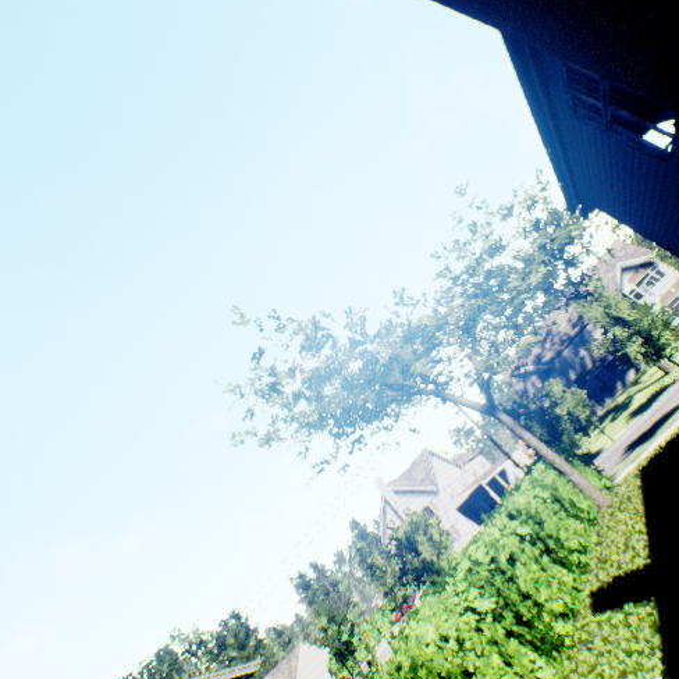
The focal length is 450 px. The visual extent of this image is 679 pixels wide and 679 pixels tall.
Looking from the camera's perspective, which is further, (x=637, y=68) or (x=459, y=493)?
(x=459, y=493)

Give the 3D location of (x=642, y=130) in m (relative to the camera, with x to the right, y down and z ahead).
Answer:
(9.41, -6.53, 12.97)

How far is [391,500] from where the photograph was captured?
56.7 metres

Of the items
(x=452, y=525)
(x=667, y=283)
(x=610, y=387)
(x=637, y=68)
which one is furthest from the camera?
(x=452, y=525)

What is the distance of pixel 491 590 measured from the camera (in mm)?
8682

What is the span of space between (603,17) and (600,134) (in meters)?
4.66

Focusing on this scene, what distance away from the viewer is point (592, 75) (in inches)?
252

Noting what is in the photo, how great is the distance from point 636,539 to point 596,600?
2.01m

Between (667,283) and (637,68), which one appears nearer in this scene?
(637,68)

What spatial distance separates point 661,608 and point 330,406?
1599cm

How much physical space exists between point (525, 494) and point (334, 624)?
128 feet

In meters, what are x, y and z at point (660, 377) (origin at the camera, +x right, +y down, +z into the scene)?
(27.01, 3.04, 36.62)

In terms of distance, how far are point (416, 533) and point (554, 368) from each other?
1164 inches

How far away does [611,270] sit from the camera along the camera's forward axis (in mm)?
49170

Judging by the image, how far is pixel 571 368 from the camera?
4944cm

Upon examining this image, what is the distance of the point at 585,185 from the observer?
11.9 meters

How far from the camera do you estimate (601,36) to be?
432 cm

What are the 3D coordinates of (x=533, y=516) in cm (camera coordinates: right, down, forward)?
(548, 489, 1266)

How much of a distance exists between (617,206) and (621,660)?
10.3 m

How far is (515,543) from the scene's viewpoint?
36.3 feet

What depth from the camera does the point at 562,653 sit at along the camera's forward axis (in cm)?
903

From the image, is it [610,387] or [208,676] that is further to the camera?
[610,387]

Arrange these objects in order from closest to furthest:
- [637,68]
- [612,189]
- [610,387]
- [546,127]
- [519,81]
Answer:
1. [637,68]
2. [519,81]
3. [546,127]
4. [612,189]
5. [610,387]
